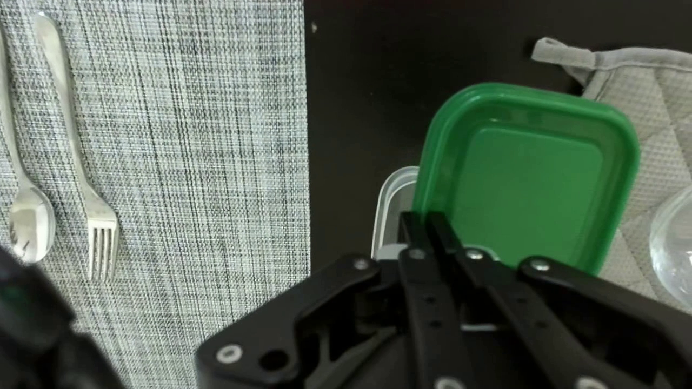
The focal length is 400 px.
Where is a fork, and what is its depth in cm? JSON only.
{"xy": [76, 140], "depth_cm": 26.0}
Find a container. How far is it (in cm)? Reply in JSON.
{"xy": [384, 210], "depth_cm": 26.1}
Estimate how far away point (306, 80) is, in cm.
24.5
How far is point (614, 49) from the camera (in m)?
0.23
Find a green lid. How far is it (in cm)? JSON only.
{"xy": [532, 183], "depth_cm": 16.6}
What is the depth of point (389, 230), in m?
0.26
